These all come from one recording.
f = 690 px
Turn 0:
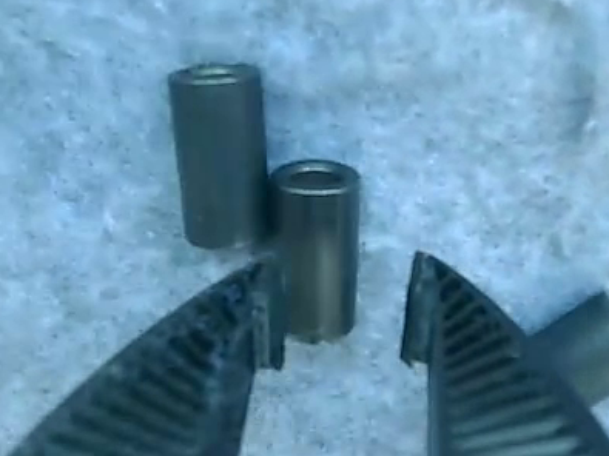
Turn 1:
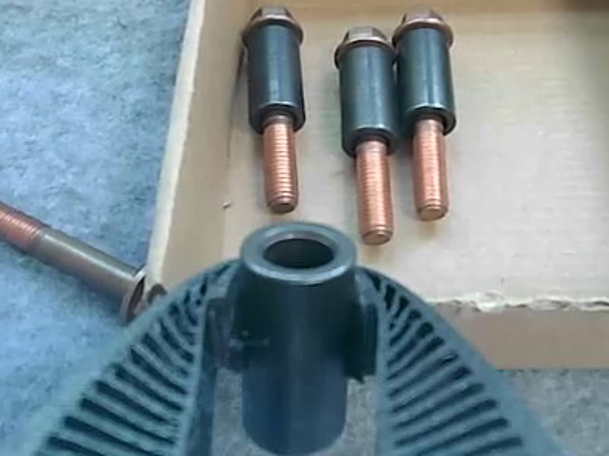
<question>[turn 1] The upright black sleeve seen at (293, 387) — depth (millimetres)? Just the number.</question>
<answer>118</answer>
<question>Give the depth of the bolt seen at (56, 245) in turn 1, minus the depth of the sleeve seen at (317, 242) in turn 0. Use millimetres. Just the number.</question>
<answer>64</answer>
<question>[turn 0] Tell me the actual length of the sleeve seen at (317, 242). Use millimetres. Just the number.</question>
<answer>38</answer>
